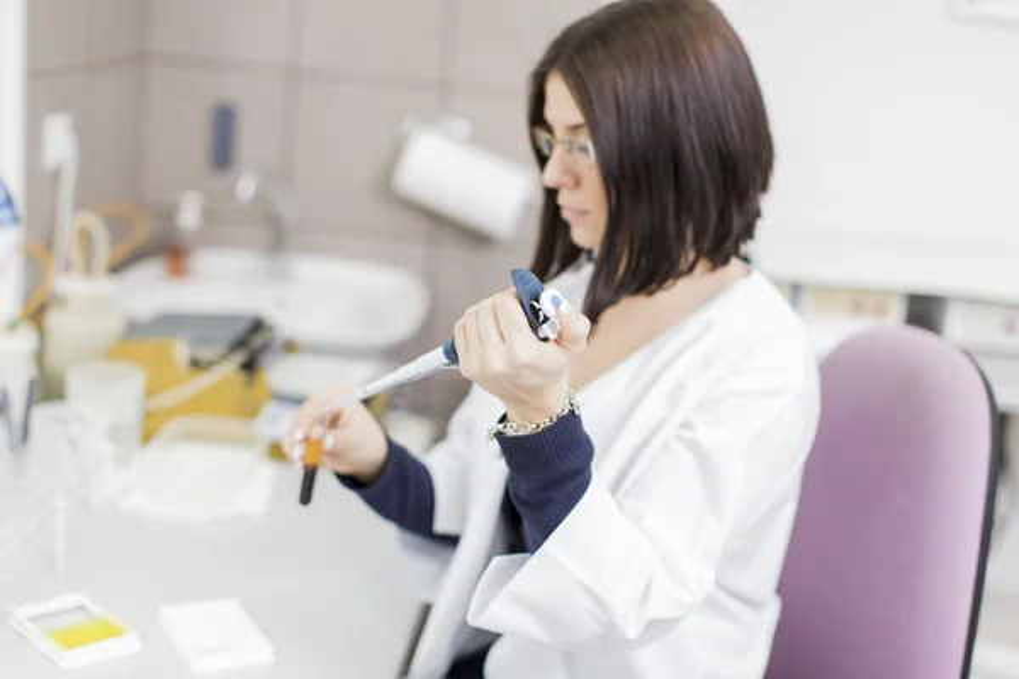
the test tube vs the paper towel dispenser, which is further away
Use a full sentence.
Depth comparison of the test tube and the paper towel dispenser: the farther is the paper towel dispenser.
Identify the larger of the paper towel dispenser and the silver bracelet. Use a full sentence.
The larger object between the paper towel dispenser and the silver bracelet turns out to be the paper towel dispenser.
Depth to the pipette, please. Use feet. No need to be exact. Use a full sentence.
From where the picture was taken, the pipette is about 5 ft away.
